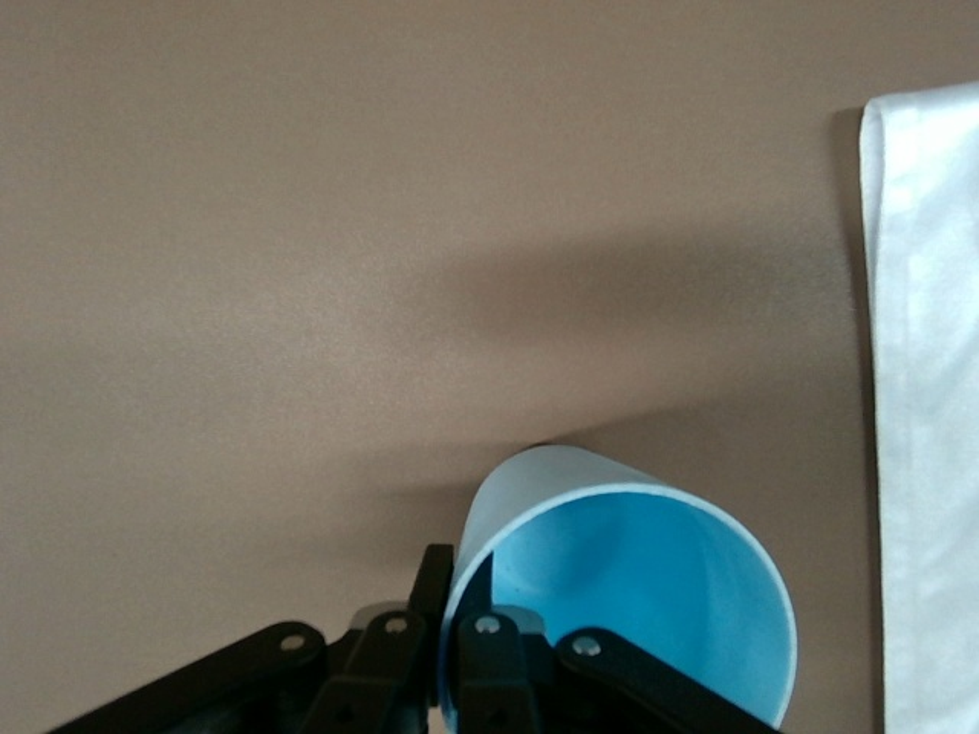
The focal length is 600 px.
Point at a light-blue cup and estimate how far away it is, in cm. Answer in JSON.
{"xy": [597, 543], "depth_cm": 20.4}
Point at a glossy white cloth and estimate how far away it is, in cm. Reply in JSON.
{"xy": [920, 138], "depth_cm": 18.3}
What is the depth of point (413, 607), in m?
0.127
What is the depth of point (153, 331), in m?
0.204
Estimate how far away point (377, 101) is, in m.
0.193
